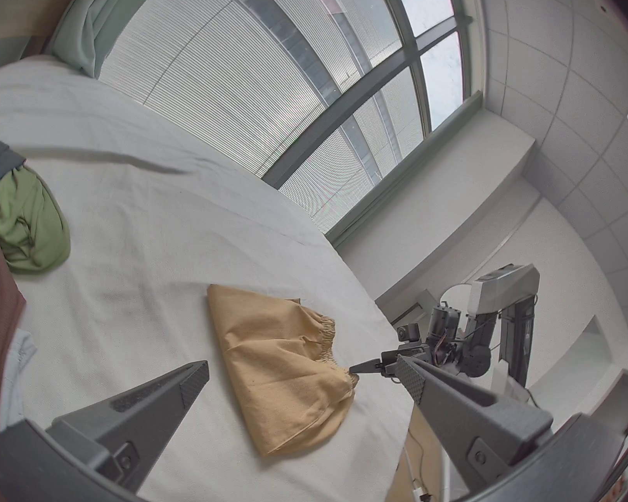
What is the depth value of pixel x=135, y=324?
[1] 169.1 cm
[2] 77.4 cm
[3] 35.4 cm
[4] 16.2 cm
4

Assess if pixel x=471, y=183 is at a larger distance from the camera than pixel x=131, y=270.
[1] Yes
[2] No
1

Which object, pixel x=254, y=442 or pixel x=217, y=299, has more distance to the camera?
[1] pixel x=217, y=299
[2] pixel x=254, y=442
1

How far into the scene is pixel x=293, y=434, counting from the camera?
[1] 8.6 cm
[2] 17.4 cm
2

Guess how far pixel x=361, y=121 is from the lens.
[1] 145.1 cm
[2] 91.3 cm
1

